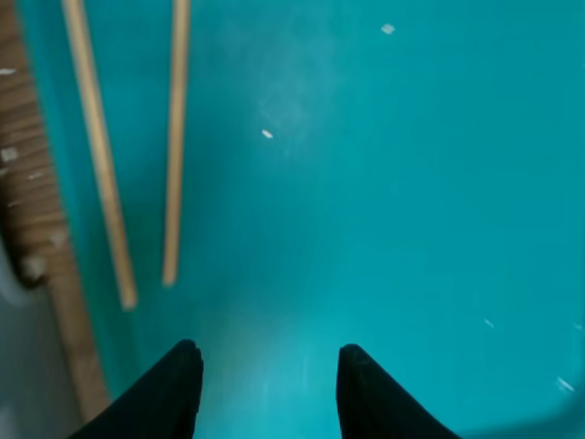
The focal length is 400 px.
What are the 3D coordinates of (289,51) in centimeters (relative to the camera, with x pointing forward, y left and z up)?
(20.0, 0.2, 8.4)

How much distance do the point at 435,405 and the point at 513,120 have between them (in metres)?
0.18

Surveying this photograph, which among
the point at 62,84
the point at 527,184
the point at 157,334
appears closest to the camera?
the point at 62,84

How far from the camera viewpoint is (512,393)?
0.869 ft

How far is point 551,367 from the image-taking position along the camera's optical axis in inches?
10.48

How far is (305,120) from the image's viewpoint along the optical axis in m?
0.21

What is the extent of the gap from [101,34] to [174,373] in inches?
6.86

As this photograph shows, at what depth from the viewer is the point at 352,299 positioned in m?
0.23

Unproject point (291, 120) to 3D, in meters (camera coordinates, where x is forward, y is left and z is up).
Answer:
(0.207, 0.001, 0.052)

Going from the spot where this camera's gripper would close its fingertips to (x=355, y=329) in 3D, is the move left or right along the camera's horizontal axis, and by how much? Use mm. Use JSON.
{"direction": "right", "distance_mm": 43}

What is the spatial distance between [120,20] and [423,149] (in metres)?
0.17

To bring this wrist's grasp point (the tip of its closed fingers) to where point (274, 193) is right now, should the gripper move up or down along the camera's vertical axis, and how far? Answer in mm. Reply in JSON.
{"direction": "up", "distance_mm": 48}

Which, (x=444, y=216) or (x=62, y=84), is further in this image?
(x=444, y=216)

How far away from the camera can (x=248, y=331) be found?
0.23m

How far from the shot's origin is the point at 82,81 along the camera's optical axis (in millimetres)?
182

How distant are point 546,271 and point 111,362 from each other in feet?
0.86

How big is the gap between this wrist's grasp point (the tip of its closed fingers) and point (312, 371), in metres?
0.15

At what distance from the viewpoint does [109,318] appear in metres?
0.21

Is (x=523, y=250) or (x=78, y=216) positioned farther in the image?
(x=523, y=250)

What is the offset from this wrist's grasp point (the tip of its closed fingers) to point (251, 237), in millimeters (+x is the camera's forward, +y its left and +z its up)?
(120, 16, 24)

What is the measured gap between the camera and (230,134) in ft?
0.67

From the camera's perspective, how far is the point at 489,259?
24.3cm

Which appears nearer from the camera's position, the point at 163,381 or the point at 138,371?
the point at 163,381

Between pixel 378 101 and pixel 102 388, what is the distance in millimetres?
222

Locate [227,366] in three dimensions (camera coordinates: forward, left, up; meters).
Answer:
(0.228, 0.038, -0.085)

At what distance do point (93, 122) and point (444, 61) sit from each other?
0.601 ft

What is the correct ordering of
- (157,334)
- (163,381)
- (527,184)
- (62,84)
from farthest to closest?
(527,184)
(157,334)
(62,84)
(163,381)
